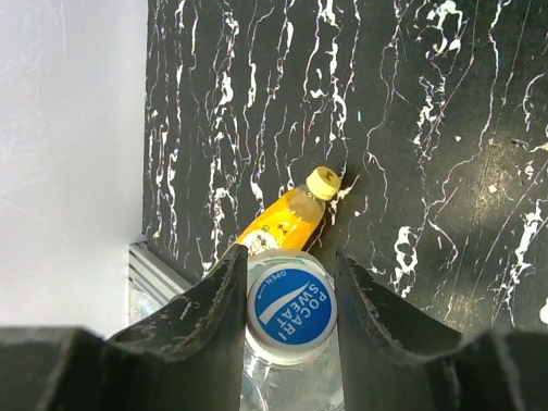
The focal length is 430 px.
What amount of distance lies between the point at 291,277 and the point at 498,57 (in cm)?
26.8

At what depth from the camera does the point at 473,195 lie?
33.2 centimetres

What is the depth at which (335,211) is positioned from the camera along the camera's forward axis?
0.445m

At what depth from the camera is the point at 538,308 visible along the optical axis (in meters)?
0.304

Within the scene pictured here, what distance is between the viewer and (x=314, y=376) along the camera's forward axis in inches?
6.13

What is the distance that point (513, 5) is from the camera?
11.51 inches

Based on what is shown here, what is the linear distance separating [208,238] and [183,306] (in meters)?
0.554

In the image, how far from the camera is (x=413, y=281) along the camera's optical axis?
1.256ft

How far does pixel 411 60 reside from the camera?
35.9cm

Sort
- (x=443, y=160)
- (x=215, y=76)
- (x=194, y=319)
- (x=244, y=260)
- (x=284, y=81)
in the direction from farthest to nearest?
(x=215, y=76), (x=284, y=81), (x=443, y=160), (x=244, y=260), (x=194, y=319)

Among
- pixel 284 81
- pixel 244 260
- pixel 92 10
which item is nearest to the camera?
pixel 244 260

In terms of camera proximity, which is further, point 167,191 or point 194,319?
point 167,191

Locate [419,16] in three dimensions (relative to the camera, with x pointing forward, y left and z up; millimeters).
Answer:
(348, -122, 158)

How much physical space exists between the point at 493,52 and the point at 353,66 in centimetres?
13.2

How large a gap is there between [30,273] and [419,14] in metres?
0.737

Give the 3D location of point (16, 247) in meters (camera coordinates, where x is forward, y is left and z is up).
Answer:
(0.733, 0.429, -0.070)

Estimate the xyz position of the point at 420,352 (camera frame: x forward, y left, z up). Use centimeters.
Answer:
(6.1, -2.2, -2.2)

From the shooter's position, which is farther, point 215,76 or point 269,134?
point 215,76

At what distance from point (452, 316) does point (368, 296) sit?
302mm

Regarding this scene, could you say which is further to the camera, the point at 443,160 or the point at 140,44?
the point at 140,44

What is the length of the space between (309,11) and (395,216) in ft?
0.757

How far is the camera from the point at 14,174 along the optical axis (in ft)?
2.277

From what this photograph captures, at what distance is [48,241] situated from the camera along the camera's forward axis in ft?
2.498
